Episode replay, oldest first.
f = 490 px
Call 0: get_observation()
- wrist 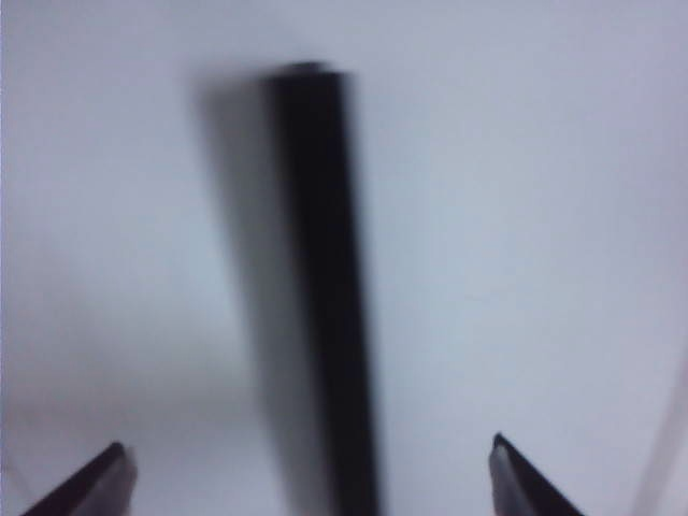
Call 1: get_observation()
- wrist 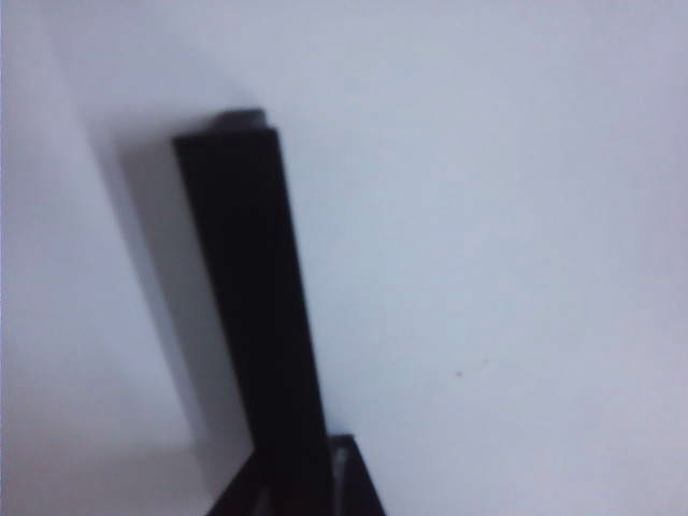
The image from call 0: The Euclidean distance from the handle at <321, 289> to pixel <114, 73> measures 0.055 metres.
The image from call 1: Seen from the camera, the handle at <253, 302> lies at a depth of 0.075 metres.
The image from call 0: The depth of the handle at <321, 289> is 0.103 metres.
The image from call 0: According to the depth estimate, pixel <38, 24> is 0.080 metres from the camera.
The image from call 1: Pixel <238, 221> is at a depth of 0.070 metres.
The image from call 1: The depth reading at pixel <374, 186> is 0.078 metres.
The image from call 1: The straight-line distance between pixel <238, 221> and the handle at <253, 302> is 0.013 metres.
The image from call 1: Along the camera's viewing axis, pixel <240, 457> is 0.099 metres out.
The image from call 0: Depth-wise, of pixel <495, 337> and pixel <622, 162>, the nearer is pixel <622, 162>.
